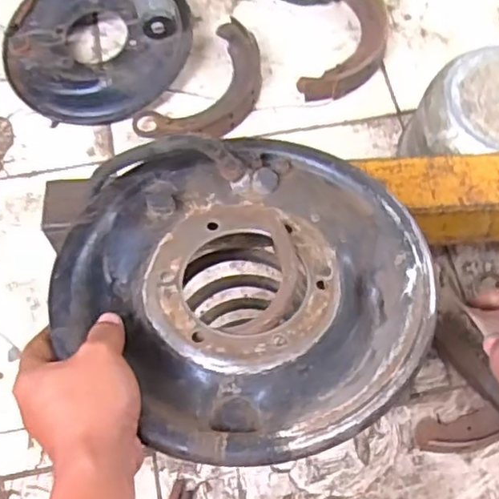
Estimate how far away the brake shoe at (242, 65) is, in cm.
90.5
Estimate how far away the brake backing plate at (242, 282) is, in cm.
46.5
